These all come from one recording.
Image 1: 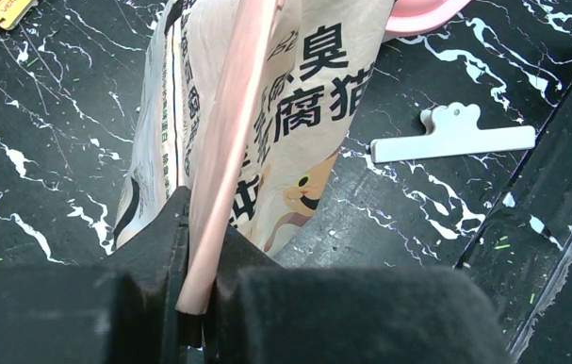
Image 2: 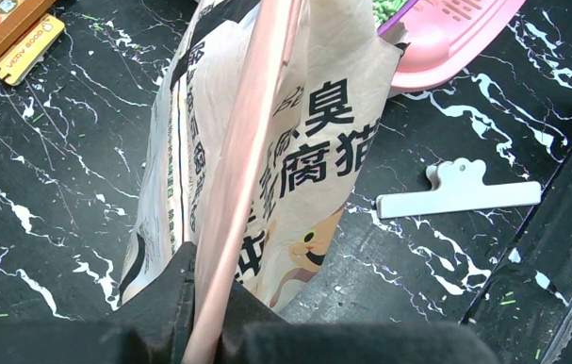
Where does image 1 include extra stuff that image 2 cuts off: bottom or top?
Bottom
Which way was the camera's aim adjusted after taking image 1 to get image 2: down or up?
Up
